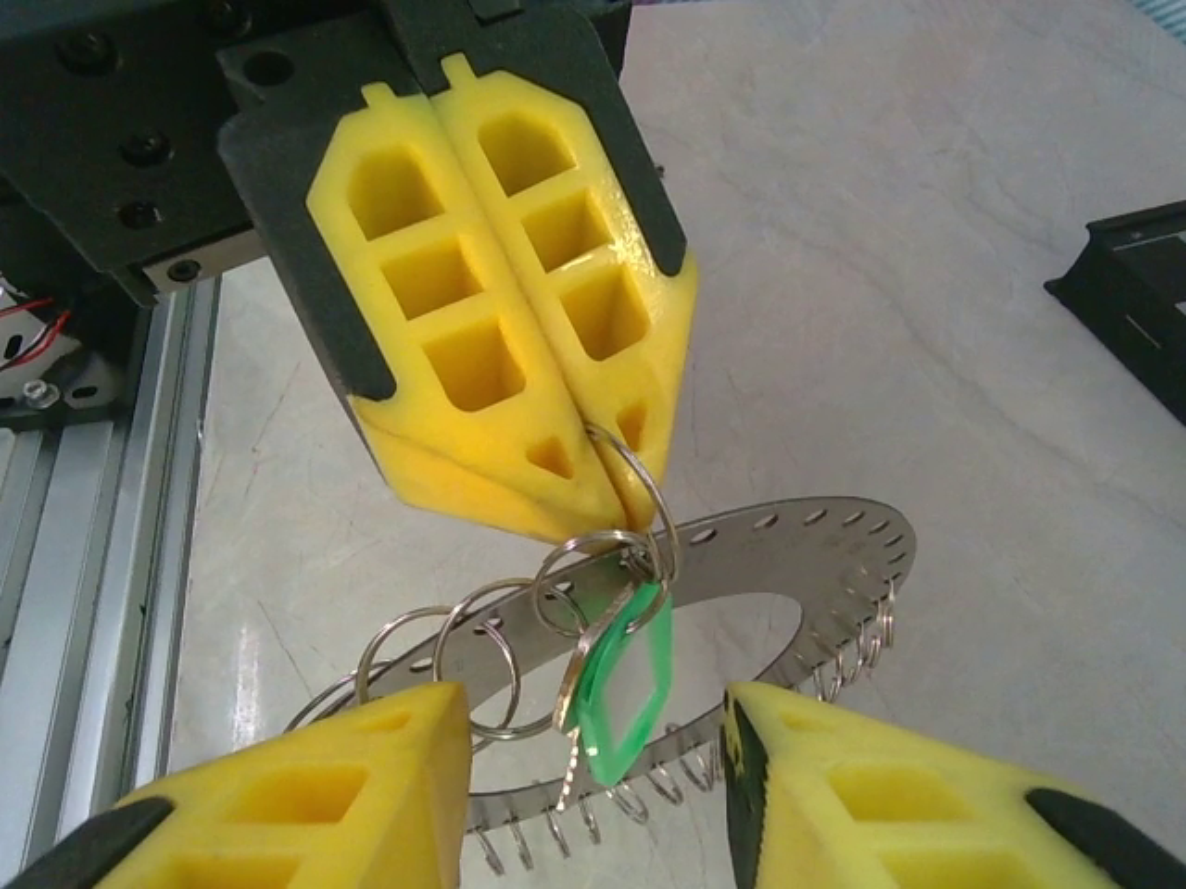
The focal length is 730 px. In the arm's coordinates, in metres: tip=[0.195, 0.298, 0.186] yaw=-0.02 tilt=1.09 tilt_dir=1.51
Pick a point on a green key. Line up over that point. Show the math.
Green key: pixel (621, 697)
Where the gripper would land: (590, 744)
Gap right in the image ≈ 0.005 m
Gap up in the image ≈ 0.008 m
Image right, in the arm's axes = (cos(yaw), sin(yaw)) = (cos(-0.02), sin(-0.02)) = (1.000, -0.020)
Image up, in the arm's axes = (-sin(yaw), cos(yaw)) = (0.020, 1.000)
Move = gap right * image right + gap up * image up = 0.005 * (1.000, -0.020) + 0.008 * (0.020, 1.000) = (0.005, 0.008) m
Goal = tip + move = (0.195, 0.298) + (0.005, 0.008) = (0.200, 0.306) m
Distance to move = sqrt(0.005^2 + 0.008^2) = 0.009 m
Lined up to begin with (within 0.02 m)? 0.009 < 0.02, so yes
